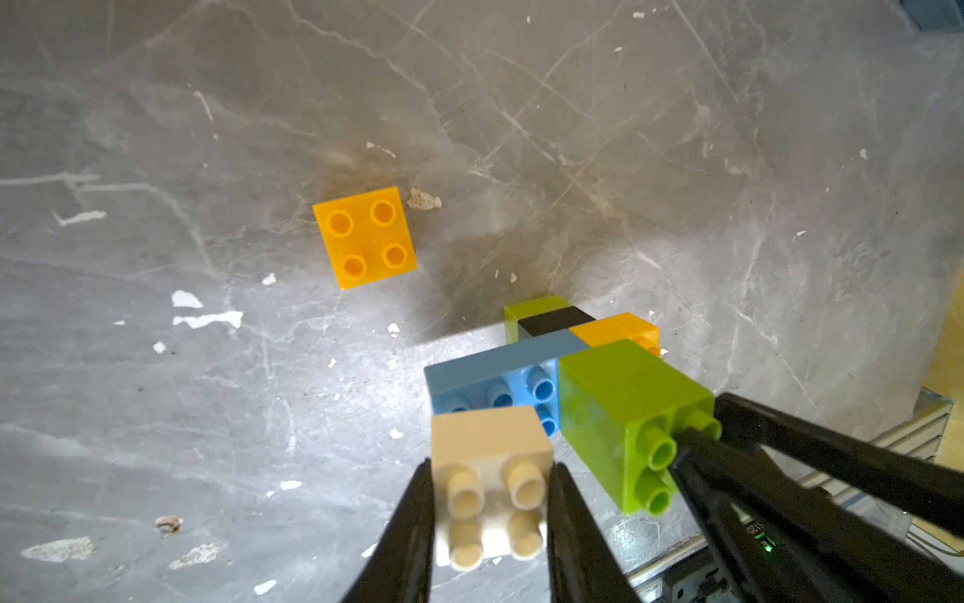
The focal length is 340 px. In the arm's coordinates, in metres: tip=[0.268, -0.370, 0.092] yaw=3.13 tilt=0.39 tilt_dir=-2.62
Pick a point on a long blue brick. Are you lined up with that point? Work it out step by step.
Long blue brick: at (506, 375)
Spot straight below the gripper: (484, 485)
Gap right in the image: about 0.018 m
Gap up in the image: about 0.015 m
Image right, in the arm's axes = (cos(yaw), sin(yaw)) = (cos(3.13), sin(3.13)) = (-1.000, 0.012)
Image up, in the arm's axes = (-sin(yaw), cos(yaw)) = (-0.012, -1.000)
Move = gap right * image right + gap up * image up = 0.018 * (-1.000, 0.012) + 0.015 * (-0.012, -1.000) = (-0.018, -0.015) m
Target = tip + move = (0.268, -0.370) + (-0.018, -0.015) = (0.250, -0.385) m
Length of the move = sqrt((-0.018)^2 + (-0.015)^2) = 0.023 m
Lined up (within 0.02 m)? 0.023 >= 0.02, so no
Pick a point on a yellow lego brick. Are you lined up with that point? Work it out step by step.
Yellow lego brick: at (363, 224)
Spot straight below the gripper: (484, 485)
Gap right in the image: about -0.027 m
Gap up in the image: about 0.064 m
Image right, in the arm's axes = (cos(yaw), sin(yaw)) = (cos(3.13), sin(3.13)) = (-1.000, 0.012)
Image up, in the arm's axes = (-sin(yaw), cos(yaw)) = (-0.012, -1.000)
Move = gap right * image right + gap up * image up = -0.027 * (-1.000, 0.012) + 0.064 * (-0.012, -1.000) = (0.026, -0.064) m
Target = tip + move = (0.268, -0.370) + (0.026, -0.064) = (0.294, -0.434) m
Length of the move = sqrt(0.026^2 + (-0.064)^2) = 0.069 m
Lined up (within 0.02 m)? 0.069 >= 0.02, so no
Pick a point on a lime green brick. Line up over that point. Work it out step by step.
Lime green brick: at (630, 400)
Spot straight below the gripper: (484, 485)
Gap right in the image: about 0.044 m
Gap up in the image: about 0.020 m
Image right, in the arm's axes = (cos(yaw), sin(yaw)) = (cos(3.13), sin(3.13)) = (-1.000, 0.012)
Image up, in the arm's axes = (-sin(yaw), cos(yaw)) = (-0.012, -1.000)
Move = gap right * image right + gap up * image up = 0.044 * (-1.000, 0.012) + 0.020 * (-0.012, -1.000) = (-0.044, -0.019) m
Target = tip + move = (0.268, -0.370) + (-0.044, -0.019) = (0.224, -0.389) m
Length of the move = sqrt((-0.044)^2 + (-0.019)^2) = 0.048 m
Lined up before the move (within 0.02 m)? 0.048 >= 0.02, so no
